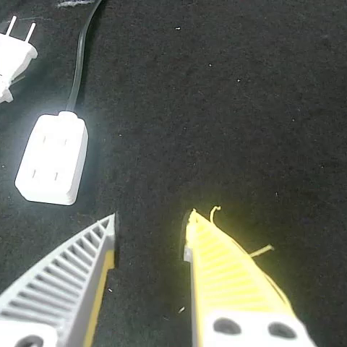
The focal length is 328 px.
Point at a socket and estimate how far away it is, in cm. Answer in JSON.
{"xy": [51, 168], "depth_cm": 17.5}
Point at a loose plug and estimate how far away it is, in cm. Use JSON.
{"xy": [14, 45], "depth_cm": 19.6}
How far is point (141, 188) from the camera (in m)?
0.194
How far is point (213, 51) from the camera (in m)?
0.238
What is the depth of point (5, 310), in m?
0.079
